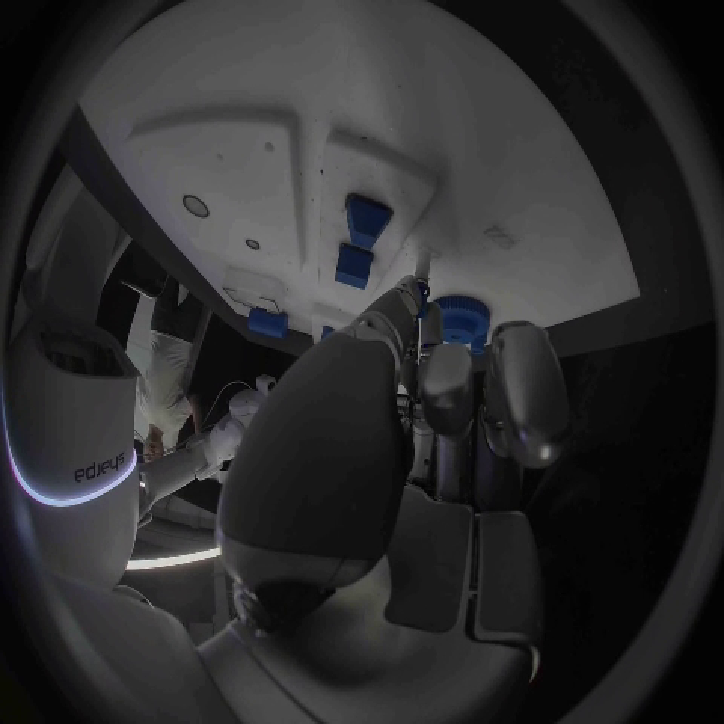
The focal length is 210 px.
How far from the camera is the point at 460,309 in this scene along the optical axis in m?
0.155

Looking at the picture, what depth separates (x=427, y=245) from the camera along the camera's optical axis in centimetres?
11.9

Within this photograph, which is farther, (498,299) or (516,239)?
(498,299)

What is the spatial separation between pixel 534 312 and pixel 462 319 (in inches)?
2.66

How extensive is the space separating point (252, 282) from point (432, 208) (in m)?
0.186

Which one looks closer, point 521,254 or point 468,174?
point 468,174

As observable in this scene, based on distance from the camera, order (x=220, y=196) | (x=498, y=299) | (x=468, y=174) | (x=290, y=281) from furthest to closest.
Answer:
(x=290, y=281), (x=498, y=299), (x=220, y=196), (x=468, y=174)

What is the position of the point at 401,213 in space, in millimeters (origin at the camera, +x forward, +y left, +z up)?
(92, -18, 61)

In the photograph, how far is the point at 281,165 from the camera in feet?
0.247

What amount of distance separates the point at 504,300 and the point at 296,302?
233mm

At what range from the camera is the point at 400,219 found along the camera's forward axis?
3.79 inches

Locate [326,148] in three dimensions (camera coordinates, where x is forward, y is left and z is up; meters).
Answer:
(0.067, 0.017, 0.073)

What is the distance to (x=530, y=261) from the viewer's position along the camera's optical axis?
9.8 centimetres

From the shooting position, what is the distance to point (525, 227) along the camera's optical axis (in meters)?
0.080

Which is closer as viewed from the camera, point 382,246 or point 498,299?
point 382,246

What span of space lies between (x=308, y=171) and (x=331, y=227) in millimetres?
30

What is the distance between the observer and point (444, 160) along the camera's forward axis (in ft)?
0.225

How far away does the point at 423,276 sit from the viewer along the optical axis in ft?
0.411

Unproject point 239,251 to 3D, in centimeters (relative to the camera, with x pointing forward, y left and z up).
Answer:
(14.6, 11.0, 7.8)

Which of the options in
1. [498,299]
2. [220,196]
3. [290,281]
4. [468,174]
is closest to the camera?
[468,174]

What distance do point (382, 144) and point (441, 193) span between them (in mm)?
35

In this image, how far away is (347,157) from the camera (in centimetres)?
7.0

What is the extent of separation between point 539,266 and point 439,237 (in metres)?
0.069
